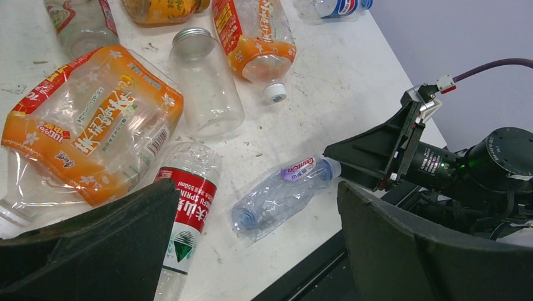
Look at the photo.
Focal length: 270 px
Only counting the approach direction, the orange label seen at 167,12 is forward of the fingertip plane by 28.4 cm.
